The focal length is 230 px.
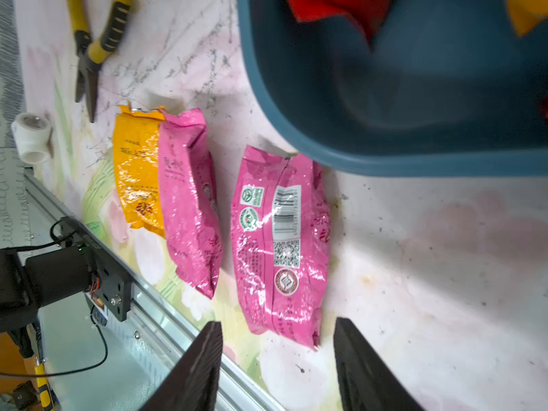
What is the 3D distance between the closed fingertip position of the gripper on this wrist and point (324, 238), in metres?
0.058

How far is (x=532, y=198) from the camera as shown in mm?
97

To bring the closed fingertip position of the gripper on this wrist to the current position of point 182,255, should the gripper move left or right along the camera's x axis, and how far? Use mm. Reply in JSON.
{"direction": "left", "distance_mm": 73}

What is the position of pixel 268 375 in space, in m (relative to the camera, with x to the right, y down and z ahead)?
(-0.004, 0.135, 0.199)

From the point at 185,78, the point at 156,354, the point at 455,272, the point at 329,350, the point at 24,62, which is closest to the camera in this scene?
the point at 455,272

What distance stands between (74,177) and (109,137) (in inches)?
5.23

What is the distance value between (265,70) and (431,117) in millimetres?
83

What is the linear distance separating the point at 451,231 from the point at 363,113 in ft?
0.233

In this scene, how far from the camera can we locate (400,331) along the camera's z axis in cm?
13.5

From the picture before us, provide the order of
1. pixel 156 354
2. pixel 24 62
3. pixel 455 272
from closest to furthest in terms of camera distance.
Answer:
pixel 455 272 → pixel 156 354 → pixel 24 62

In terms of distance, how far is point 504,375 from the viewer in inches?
4.44

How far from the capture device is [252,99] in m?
0.162

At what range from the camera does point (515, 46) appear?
0.298 feet

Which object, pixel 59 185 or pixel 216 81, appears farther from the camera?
pixel 59 185

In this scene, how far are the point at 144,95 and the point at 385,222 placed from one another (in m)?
0.241

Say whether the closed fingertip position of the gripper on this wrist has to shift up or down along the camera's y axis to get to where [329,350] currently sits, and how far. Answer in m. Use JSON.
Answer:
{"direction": "down", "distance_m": 0.046}

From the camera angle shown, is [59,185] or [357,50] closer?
[357,50]

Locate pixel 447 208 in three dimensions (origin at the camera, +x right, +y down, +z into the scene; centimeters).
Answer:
(8.6, 0.1, 11.3)

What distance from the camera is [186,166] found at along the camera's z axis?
0.150 metres

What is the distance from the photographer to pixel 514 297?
106 millimetres

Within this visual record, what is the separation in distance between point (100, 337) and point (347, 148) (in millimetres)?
487

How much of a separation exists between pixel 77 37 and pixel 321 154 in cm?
33.1

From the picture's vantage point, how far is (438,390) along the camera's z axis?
0.130 m

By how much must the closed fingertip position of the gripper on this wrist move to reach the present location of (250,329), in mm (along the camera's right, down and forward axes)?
(-19, 38, 79)

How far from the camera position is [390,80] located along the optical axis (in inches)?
4.52

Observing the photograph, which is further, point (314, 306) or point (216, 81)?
point (216, 81)

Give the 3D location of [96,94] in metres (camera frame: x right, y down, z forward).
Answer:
(-0.212, -0.124, 0.274)
